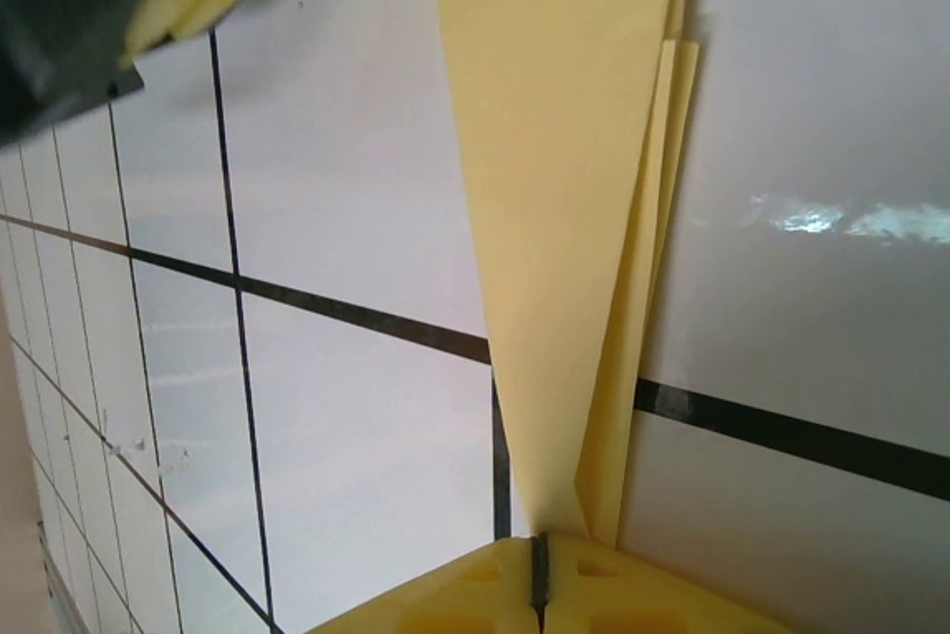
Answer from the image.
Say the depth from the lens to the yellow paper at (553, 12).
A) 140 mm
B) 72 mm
B) 72 mm
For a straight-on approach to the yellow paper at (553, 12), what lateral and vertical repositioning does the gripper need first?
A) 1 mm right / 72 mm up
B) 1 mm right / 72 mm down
A) 1 mm right / 72 mm up
